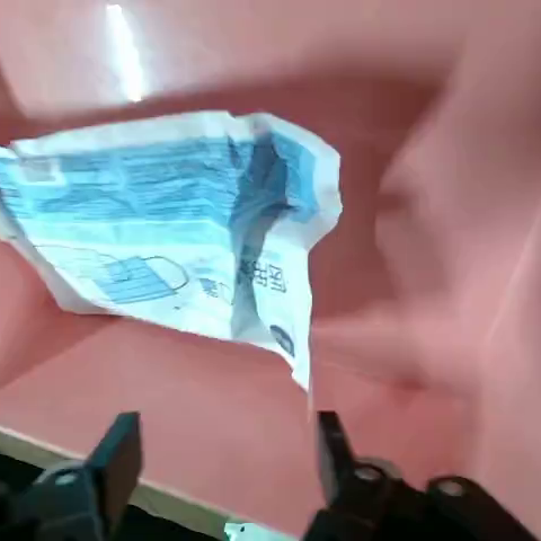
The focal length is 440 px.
<question>Is the wrapped mask at (162,237) beyond where the jaws end up after a 1.3 in advance along their pointing direction? (yes/no)</question>
<answer>yes</answer>
<question>hmm, the wrapped mask at (162,237)... left of my hand or right? Use a full sentence.</question>
<answer>With the gripper as reference, the wrapped mask at (162,237) sits to the left.</answer>
